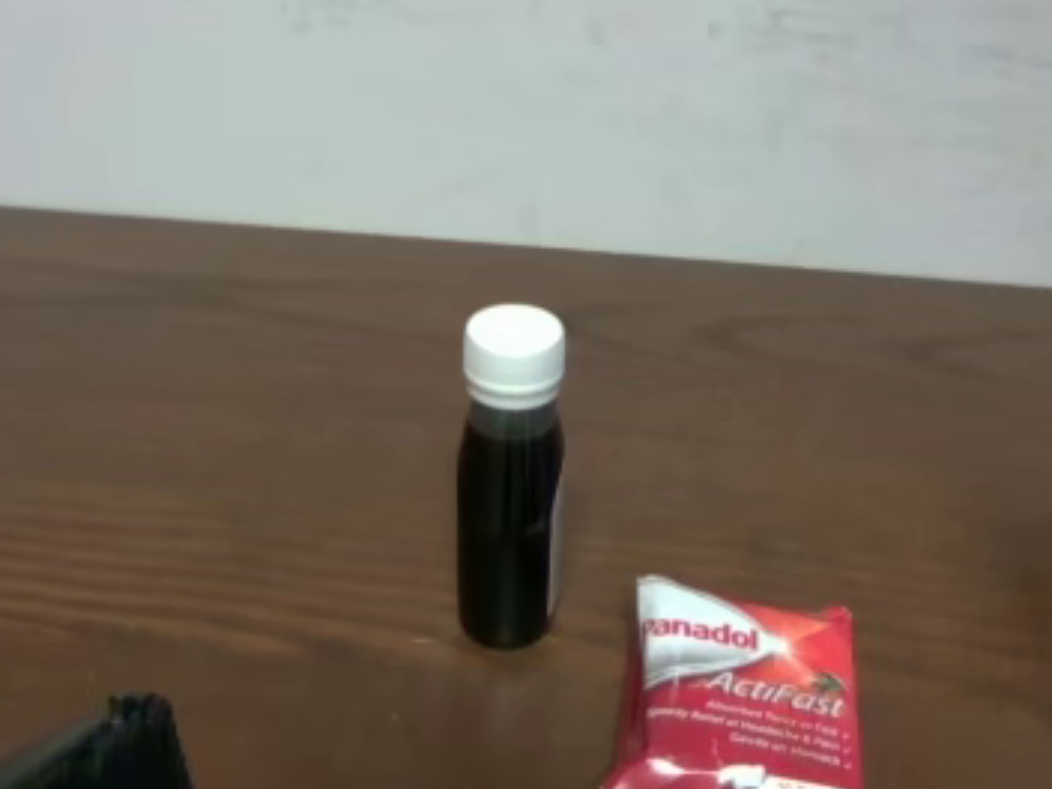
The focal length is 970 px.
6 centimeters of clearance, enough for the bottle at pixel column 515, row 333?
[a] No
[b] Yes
[b] Yes
